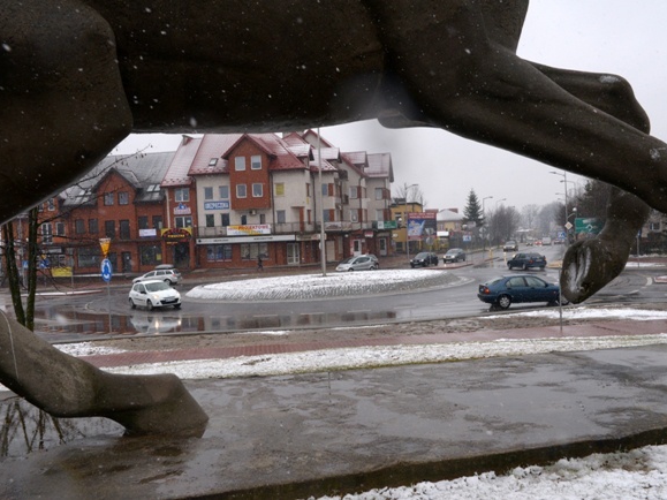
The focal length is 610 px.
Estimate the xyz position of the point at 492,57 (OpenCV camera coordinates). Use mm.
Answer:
(860, -1045, 3309)

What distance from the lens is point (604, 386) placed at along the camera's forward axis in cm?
485

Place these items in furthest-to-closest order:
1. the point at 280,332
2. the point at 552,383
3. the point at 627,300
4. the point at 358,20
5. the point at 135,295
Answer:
the point at 135,295 → the point at 627,300 → the point at 280,332 → the point at 552,383 → the point at 358,20

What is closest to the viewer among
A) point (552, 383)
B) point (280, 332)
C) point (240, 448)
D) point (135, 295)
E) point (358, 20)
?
point (358, 20)

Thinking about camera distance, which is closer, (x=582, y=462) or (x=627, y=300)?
(x=582, y=462)

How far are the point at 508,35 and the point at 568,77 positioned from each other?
0.79 metres

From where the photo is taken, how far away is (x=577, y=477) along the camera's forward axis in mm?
3290

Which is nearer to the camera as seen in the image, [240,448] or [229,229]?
[240,448]

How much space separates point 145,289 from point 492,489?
28.8 m

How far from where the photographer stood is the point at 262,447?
3.74 metres

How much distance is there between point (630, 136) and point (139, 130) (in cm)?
273

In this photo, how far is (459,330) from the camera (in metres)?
15.5

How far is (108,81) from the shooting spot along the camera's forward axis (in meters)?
2.83

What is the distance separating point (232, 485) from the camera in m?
3.14

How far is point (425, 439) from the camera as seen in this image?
12.3ft

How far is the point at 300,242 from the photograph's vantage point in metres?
55.0

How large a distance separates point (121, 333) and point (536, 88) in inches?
749

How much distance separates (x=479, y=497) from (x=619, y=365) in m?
3.16

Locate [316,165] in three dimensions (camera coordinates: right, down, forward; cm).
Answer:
(-159, -778, 5606)

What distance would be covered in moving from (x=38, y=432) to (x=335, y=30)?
3678 millimetres

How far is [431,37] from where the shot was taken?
321 centimetres

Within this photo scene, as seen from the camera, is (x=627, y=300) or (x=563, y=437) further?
(x=627, y=300)

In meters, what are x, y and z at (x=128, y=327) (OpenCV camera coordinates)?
(-7.39, 2.80, 21.96)
